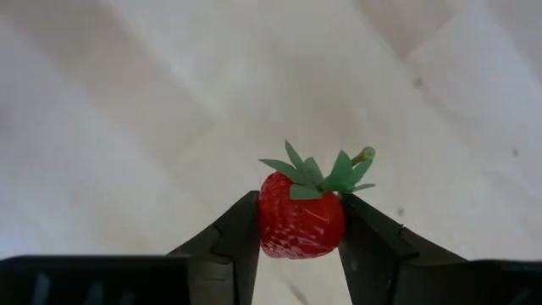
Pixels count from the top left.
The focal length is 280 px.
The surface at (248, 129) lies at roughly 15.2 centimeters from the camera.
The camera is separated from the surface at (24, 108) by 15.9 centimeters.
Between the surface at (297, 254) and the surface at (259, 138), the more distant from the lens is the surface at (259, 138).
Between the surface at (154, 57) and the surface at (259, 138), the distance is 7.1 centimeters.
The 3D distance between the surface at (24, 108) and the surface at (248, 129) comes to 13.3 centimeters.
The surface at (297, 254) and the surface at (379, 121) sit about 9.0 centimeters from each other.
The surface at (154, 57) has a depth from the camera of 14.6 centimeters.
